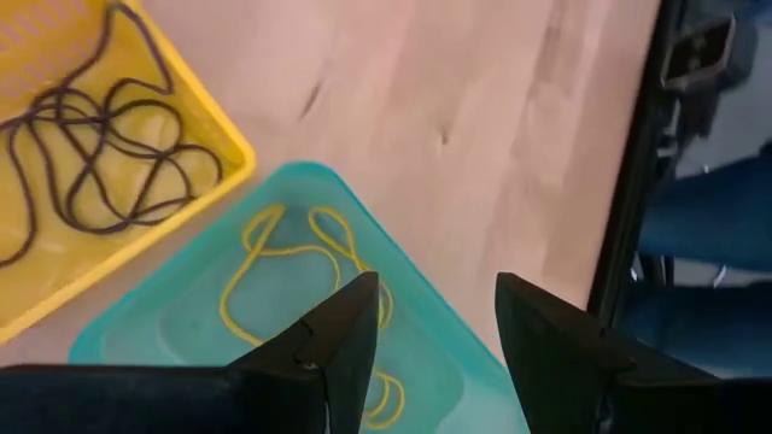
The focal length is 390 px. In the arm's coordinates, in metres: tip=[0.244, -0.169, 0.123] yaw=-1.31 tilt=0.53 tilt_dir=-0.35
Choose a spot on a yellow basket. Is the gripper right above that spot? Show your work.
Yellow basket: pixel (50, 28)
Spot straight below the gripper: (337, 270)
Offset right in the image ~ -0.134 m
Offset up in the image ~ 0.110 m
Image right, in the arm's axes = (cos(yaw), sin(yaw)) = (cos(-1.31), sin(-1.31)) = (0.258, -0.966)
Image up, in the arm's axes = (-sin(yaw), cos(yaw)) = (0.966, 0.258)
Move = offset right * image right + offset up * image up = -0.134 * (0.258, -0.966) + 0.110 * (0.966, 0.258) = (0.072, 0.158) m
Goal = tip + move = (0.244, -0.169) + (0.072, 0.158) = (0.316, -0.011) m
Length of the move = sqrt(0.072**2 + 0.158**2) = 0.174 m
Lined up (within 0.02 m)? 0.174 >= 0.02, so no
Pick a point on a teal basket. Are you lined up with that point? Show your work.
Teal basket: pixel (162, 327)
Spot straight below the gripper: (337, 270)
Offset right in the image ~ -0.095 m
Offset up in the image ~ -0.029 m
Image right, in the arm's axes = (cos(yaw), sin(yaw)) = (cos(-1.31), sin(-1.31)) = (0.258, -0.966)
Image up, in the arm's axes = (-sin(yaw), cos(yaw)) = (0.966, 0.258)
Move = offset right * image right + offset up * image up = -0.095 * (0.258, -0.966) + (-0.029) * (0.966, 0.258) = (-0.053, 0.084) m
Goal = tip + move = (0.244, -0.169) + (-0.053, 0.084) = (0.191, -0.085) m
Length of the move = sqrt((-0.053)**2 + 0.084**2) = 0.099 m
Lined up (within 0.02 m)? 0.099 >= 0.02, so no
